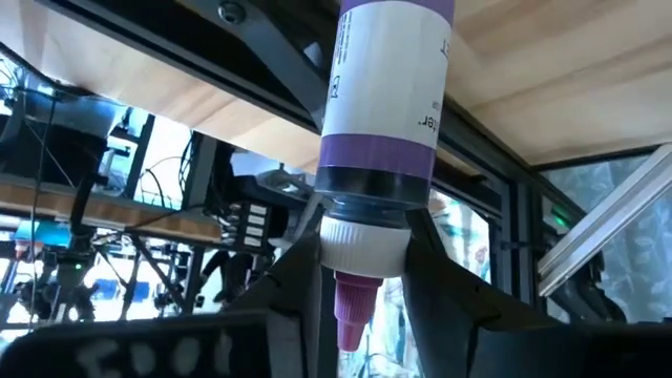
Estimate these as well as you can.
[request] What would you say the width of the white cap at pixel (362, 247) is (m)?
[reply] The width across the white cap at pixel (362, 247) works out to 0.014 metres.
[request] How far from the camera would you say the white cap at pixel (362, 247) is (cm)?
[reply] The distance from the camera to the white cap at pixel (362, 247) is 9.5 centimetres.
